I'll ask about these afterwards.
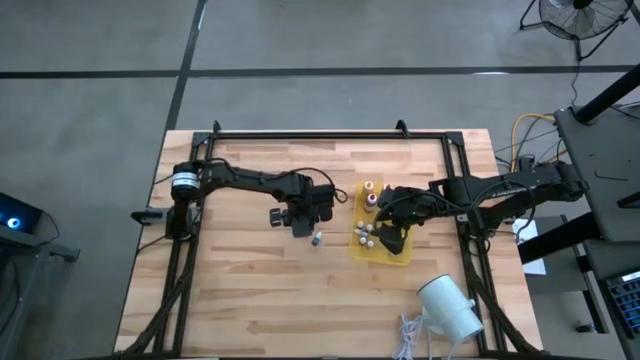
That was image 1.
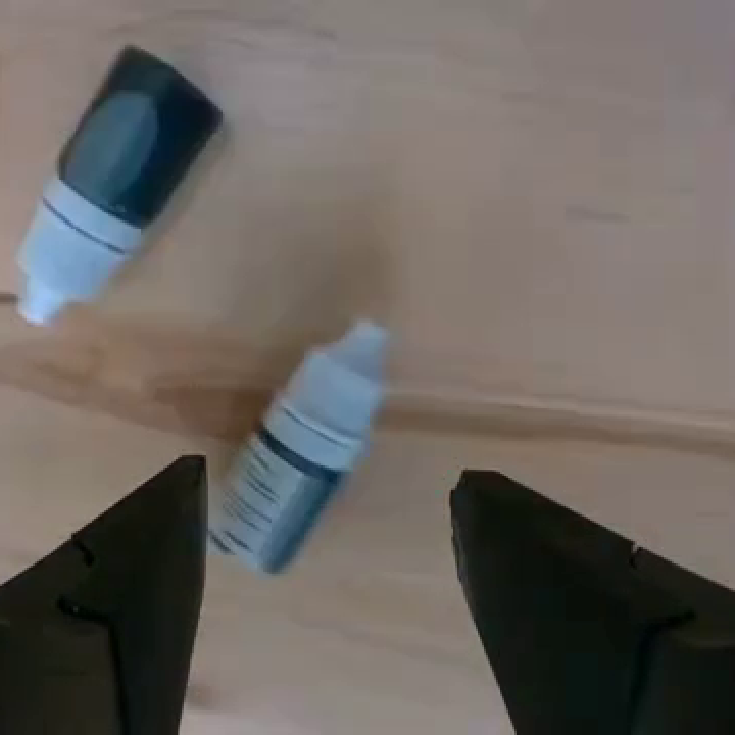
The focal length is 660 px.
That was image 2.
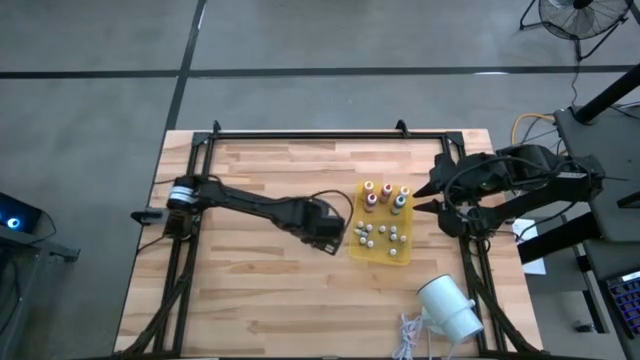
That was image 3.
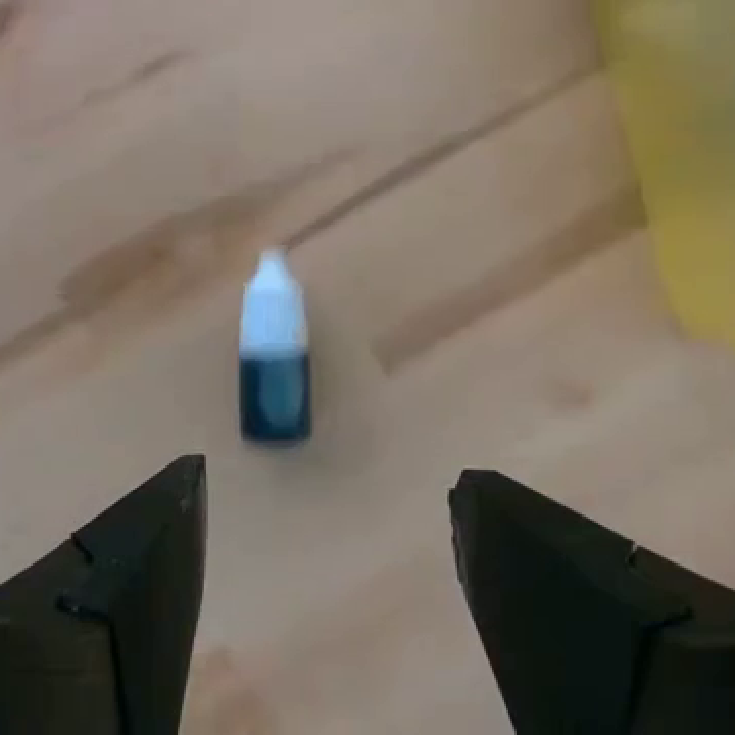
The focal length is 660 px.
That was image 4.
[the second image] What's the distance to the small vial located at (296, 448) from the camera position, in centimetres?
approx. 11.5 cm
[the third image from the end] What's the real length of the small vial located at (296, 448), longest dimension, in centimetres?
approx. 4.8 cm
